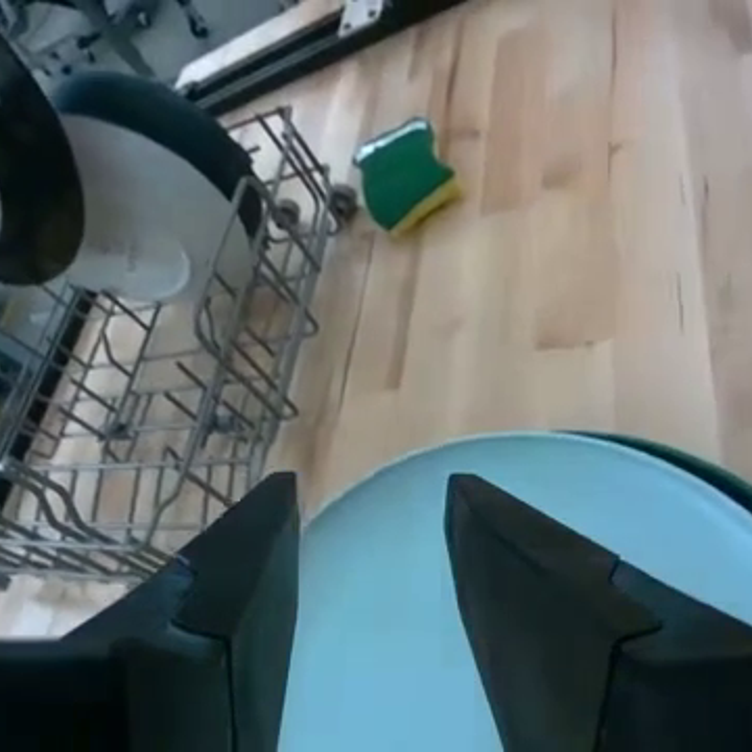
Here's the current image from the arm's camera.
How far off is the white plate at (x=383, y=675) from the fingertips in each gripper direction in centimetres? Format: JSON Positive means right and up and forward. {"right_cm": 2.2, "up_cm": -18.2, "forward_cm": 15.5}
